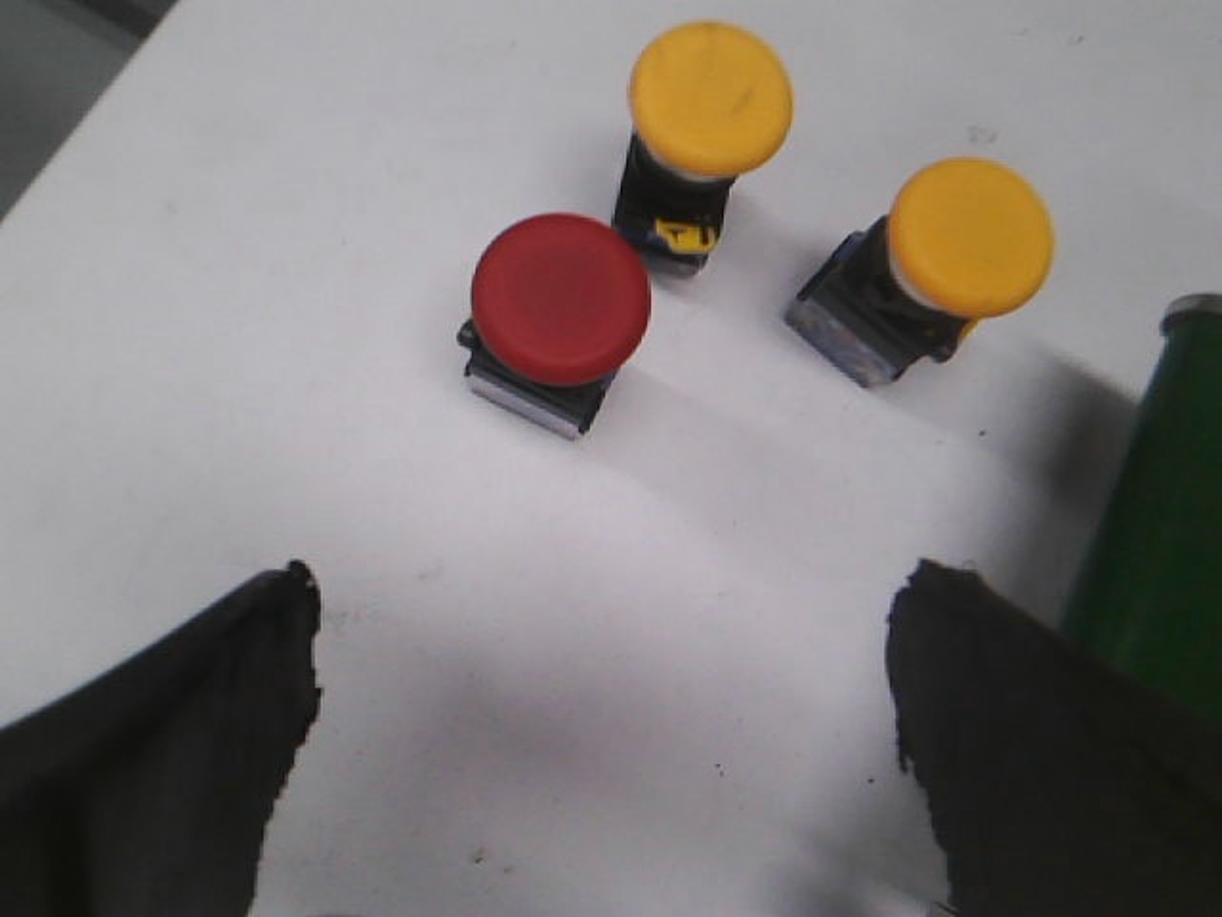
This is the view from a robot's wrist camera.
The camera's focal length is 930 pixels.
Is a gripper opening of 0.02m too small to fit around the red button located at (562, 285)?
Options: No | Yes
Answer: Yes
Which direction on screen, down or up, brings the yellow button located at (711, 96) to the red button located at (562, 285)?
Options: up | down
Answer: down
